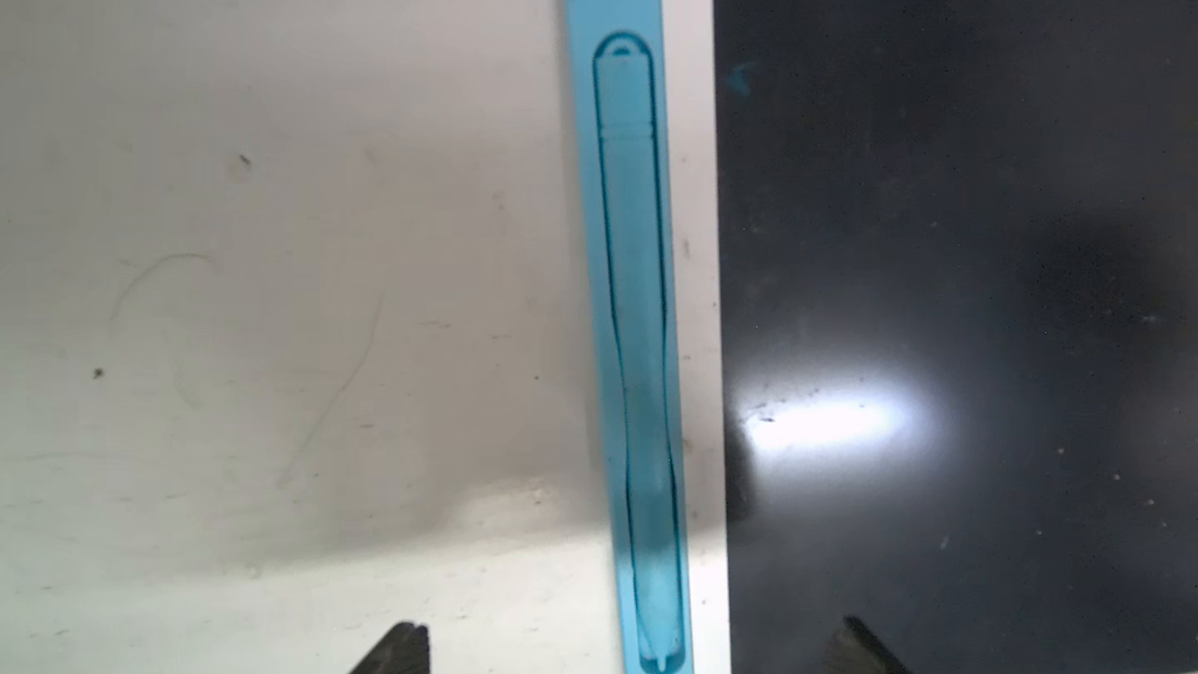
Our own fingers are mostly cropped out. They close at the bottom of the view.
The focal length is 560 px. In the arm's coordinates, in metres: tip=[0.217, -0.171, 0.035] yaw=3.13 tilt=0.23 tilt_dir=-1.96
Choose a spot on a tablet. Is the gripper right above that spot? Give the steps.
Tablet: pixel (1003, 105)
Where the gripper would land: (619, 543)
Error right in the image: about 0.073 m
Error up in the image: about 0.085 m
Image right, in the arm's axes = (cos(yaw), sin(yaw)) = (cos(3.13), sin(3.13)) = (-1.000, 0.012)
Image up, in the arm's axes = (-sin(yaw), cos(yaw)) = (-0.012, -1.000)
Move = error right * image right + error up * image up = 0.073 * (-1.000, 0.012) + 0.085 * (-0.012, -1.000) = (-0.074, -0.084) m
Goal = tip + move = (0.217, -0.171) + (-0.074, -0.084) = (0.143, -0.255) m
Distance to move = sqrt((-0.074)^2 + (-0.084)^2) = 0.112 m
Lined up (within 0.02 m)? 0.112 >= 0.02, so no
